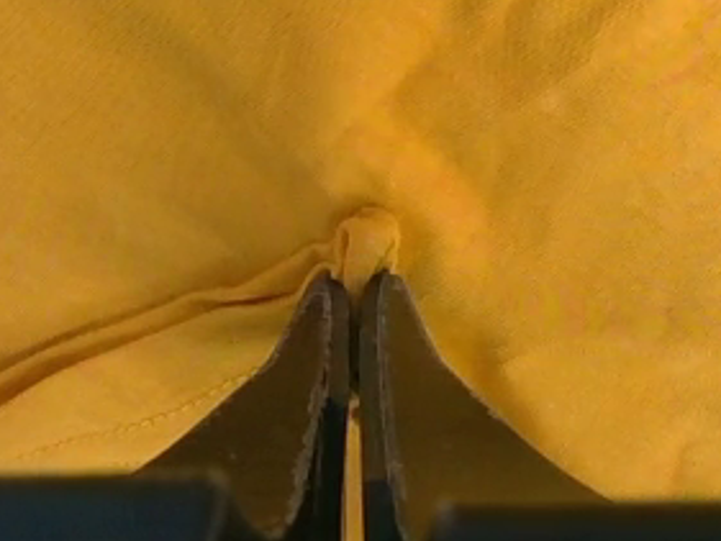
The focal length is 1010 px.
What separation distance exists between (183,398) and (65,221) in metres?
0.034

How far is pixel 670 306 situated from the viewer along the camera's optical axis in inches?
6.05

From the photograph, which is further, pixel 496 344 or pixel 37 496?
pixel 496 344

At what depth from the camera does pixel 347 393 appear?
4.17 inches

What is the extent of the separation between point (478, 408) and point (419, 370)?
0.038 ft

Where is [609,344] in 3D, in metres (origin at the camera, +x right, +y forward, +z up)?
(0.039, 0.158, -0.011)

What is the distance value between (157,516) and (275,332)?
0.120 m

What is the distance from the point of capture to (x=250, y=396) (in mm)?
100

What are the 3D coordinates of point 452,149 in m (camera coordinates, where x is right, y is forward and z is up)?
(0.013, 0.140, 0.017)

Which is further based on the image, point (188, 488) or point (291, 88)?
point (291, 88)

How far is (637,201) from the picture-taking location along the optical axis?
0.144m

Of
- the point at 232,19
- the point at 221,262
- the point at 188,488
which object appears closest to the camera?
the point at 188,488

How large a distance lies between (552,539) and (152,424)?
0.453 ft

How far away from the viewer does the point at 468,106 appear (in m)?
0.136

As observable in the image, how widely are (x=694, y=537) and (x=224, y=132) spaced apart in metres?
0.113

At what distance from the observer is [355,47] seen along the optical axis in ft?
0.429

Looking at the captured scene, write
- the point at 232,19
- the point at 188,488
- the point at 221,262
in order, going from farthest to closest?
the point at 221,262
the point at 232,19
the point at 188,488

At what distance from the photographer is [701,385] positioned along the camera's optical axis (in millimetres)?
161

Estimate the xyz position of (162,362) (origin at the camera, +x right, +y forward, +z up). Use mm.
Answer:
(-31, 158, -14)

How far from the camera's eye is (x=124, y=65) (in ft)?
0.439

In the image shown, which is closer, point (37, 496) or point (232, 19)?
point (37, 496)

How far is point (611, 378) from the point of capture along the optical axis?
0.528 feet
